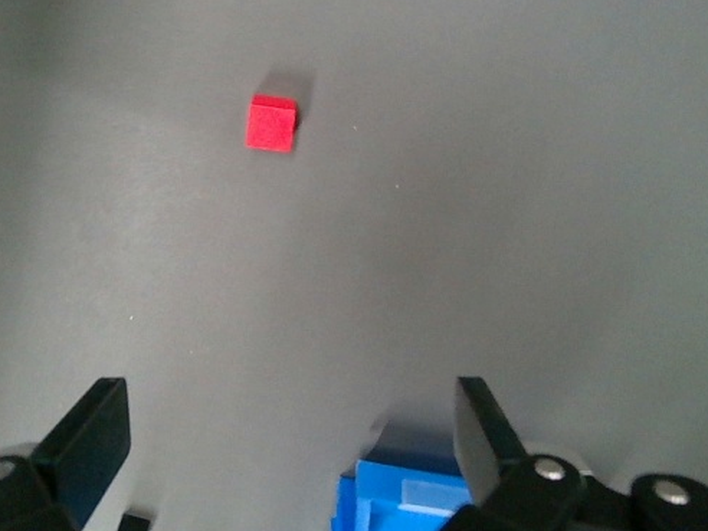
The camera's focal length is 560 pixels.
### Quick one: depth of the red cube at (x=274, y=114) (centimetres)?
45

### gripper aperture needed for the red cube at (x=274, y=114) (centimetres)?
4

